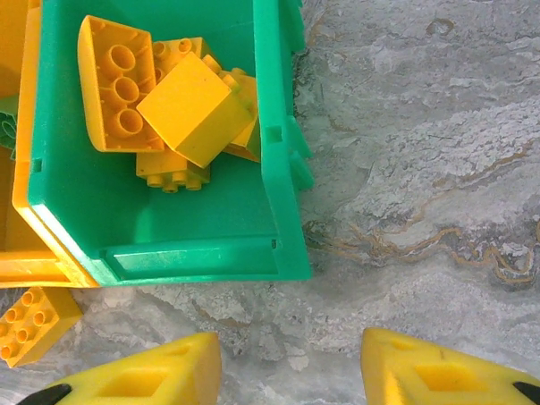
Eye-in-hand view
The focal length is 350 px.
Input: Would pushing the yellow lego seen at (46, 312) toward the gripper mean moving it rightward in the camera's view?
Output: Yes
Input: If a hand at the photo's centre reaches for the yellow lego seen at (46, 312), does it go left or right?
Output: Left
